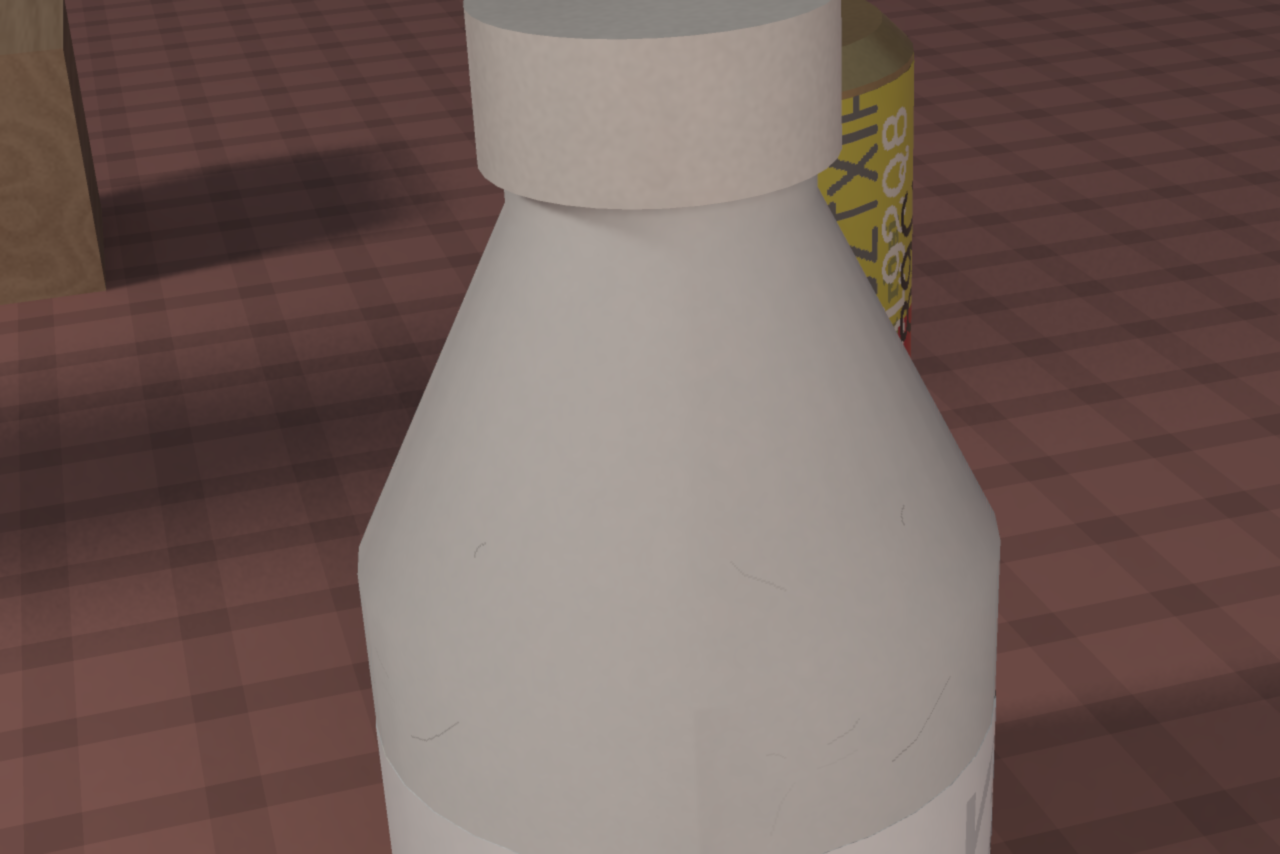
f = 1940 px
The surface at (167, 808) sits 0.329 meters from the camera.
The distance between the lens and the surface at (1139, 202) is 0.578 meters.
The distance from the camera to the surface at (395, 639) is 0.161 meters.
The vector from the surface at (619, 390) to the surface at (167, 808) has a length of 0.206 meters.
The z-distance from the camera to the surface at (619, 390) is 0.150 meters.
